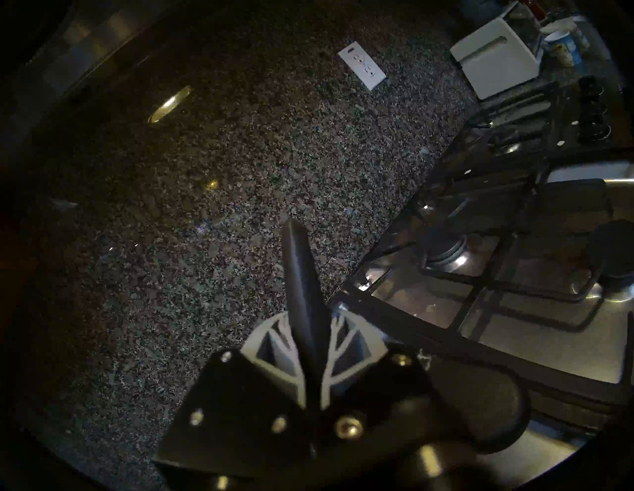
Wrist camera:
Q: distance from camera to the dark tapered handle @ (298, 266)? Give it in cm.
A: 11 cm
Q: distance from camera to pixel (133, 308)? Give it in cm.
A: 38 cm
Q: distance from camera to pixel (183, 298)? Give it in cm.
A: 41 cm
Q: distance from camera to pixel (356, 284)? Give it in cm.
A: 44 cm
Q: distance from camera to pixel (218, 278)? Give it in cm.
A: 43 cm
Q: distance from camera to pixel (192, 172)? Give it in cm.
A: 41 cm
